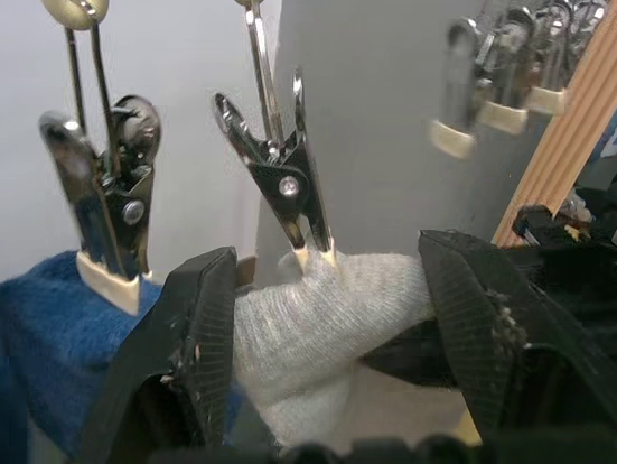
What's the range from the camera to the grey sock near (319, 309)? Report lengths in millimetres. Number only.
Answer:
102
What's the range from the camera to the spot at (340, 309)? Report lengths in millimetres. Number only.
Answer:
102
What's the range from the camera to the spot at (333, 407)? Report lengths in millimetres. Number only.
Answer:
115
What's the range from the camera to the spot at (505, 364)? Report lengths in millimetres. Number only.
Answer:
68
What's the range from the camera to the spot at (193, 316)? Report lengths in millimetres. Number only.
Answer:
73
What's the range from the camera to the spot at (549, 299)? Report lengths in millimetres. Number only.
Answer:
74
